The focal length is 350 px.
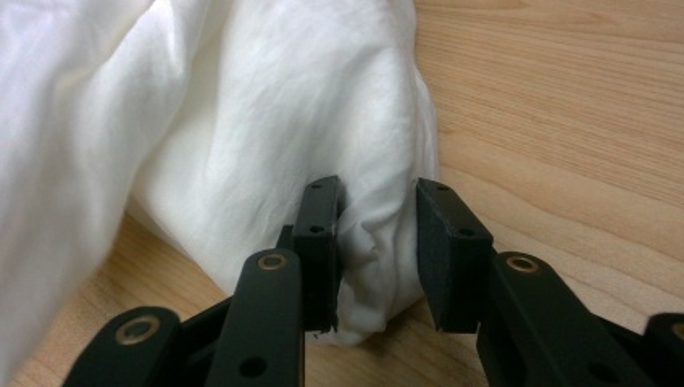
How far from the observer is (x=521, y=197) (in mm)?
124

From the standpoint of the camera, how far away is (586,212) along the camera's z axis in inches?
4.65

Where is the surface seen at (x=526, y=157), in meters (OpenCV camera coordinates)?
(0.070, -0.014, 0.132)

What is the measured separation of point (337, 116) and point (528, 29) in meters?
0.125

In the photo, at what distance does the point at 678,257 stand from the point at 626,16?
0.122 meters

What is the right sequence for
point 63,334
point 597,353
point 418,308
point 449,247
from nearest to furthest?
point 597,353 < point 449,247 < point 418,308 < point 63,334

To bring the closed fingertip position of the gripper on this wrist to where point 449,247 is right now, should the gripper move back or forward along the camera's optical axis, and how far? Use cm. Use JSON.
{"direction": "back", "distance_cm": 4.2}

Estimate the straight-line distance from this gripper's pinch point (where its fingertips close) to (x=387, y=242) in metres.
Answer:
0.025

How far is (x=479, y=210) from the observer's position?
0.406 feet

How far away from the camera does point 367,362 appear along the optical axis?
4.00 inches

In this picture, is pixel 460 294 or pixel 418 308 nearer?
pixel 460 294

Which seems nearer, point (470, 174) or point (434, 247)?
point (434, 247)

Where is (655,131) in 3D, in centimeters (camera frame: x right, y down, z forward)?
(11.8, -2.3, 13.1)

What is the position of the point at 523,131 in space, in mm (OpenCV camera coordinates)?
(72, -25, 139)

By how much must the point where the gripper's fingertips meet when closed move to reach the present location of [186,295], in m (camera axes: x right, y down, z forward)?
(-0.062, 0.029, 0.008)

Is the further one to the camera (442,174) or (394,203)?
(442,174)

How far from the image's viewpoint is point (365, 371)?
101 mm

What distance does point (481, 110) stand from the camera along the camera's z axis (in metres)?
0.147

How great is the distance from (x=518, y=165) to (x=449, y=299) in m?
0.080

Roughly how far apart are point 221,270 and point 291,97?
52mm

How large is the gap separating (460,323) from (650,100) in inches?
5.20

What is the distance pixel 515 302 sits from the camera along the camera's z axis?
58 millimetres

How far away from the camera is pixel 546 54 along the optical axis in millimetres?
159

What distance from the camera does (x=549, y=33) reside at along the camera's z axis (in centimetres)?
16.5

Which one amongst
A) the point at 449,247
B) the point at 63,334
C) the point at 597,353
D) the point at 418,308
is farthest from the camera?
the point at 63,334

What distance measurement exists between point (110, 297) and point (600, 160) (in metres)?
0.185

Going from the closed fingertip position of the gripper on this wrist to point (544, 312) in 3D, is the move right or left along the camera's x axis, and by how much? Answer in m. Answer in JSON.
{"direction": "right", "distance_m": 0.023}
